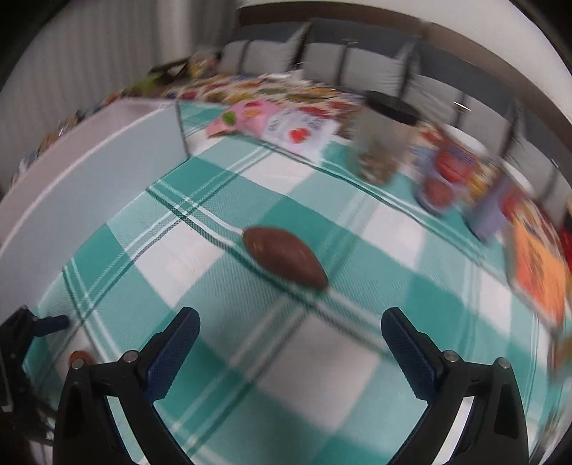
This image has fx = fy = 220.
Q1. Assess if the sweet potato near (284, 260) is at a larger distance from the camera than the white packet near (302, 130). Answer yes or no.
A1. no

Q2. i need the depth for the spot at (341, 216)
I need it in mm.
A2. around 243 mm

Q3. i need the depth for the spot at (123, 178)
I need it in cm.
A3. around 22 cm

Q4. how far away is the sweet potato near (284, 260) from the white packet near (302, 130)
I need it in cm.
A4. around 24 cm

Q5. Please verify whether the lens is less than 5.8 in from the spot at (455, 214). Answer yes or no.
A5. no

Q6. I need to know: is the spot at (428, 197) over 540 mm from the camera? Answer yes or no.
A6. no

